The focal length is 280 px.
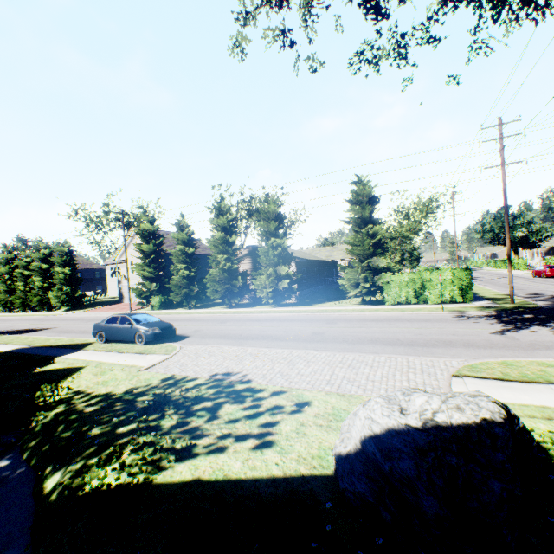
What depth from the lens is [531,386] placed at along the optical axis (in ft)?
21.7

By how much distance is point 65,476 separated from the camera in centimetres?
521

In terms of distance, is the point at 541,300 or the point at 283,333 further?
the point at 541,300

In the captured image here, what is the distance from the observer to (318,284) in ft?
123

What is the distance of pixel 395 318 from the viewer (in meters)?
16.5

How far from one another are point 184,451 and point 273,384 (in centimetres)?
328

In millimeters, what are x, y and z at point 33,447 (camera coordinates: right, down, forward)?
(-5718, 4012, 6500)

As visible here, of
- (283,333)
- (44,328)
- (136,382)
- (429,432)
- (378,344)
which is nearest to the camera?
(429,432)

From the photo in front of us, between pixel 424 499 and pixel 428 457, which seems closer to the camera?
pixel 424 499

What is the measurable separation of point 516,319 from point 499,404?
1298 cm

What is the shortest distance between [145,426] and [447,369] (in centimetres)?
833

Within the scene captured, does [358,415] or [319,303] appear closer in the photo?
[358,415]

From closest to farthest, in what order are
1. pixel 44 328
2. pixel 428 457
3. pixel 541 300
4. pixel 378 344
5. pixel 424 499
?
pixel 424 499
pixel 428 457
pixel 378 344
pixel 541 300
pixel 44 328

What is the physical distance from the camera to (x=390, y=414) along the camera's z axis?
161 inches

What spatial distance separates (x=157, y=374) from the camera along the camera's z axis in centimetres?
996

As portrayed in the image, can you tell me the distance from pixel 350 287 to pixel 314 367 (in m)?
14.5

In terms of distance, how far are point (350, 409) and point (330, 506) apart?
110 inches

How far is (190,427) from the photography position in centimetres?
622

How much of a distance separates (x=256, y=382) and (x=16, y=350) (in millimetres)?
16009

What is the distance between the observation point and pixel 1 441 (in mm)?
6852

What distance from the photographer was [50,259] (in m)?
40.3

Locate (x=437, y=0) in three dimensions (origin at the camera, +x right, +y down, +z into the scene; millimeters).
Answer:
(3700, -6373, 6383)

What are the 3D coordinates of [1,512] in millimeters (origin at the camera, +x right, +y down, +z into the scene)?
(-4918, 4208, 4941)
